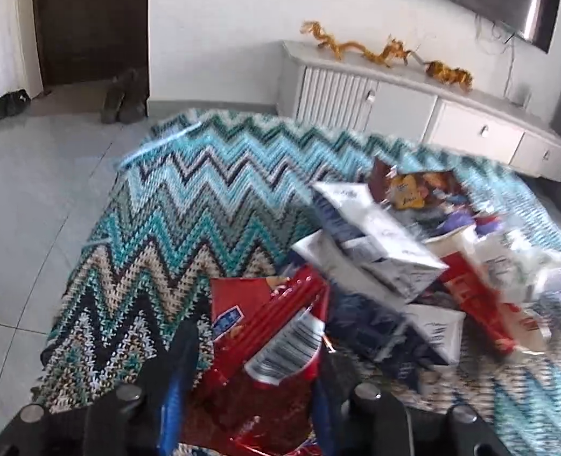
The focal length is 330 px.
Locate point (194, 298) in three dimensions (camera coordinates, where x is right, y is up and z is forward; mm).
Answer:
(-57, -47, 213)

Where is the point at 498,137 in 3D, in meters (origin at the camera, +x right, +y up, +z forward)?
(1.099, 0.461, 1.353)

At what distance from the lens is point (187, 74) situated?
1.347 metres

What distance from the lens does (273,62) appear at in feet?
4.375

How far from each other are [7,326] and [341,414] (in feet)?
2.888

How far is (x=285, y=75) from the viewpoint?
4.113 feet

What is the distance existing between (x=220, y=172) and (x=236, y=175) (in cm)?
1.7

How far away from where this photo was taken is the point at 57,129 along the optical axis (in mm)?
1317

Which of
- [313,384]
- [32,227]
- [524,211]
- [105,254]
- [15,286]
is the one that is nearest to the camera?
[313,384]

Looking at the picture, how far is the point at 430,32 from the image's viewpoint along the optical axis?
125.7 cm

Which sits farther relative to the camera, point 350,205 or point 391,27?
point 391,27

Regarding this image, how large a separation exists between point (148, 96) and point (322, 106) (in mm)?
858

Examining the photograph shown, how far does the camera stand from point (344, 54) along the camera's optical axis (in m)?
1.234

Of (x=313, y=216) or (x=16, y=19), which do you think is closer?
(x=313, y=216)

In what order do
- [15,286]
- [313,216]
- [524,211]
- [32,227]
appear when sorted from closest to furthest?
[313,216] < [524,211] < [15,286] < [32,227]

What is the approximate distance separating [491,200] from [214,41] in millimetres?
1276

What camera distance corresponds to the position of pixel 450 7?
46.08 inches

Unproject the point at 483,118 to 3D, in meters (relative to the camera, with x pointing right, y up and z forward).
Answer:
(0.964, 0.519, 1.283)

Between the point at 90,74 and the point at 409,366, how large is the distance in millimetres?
2339

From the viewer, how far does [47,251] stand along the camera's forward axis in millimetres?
791

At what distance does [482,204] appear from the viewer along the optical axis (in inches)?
15.12

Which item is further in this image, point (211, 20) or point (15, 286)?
point (211, 20)
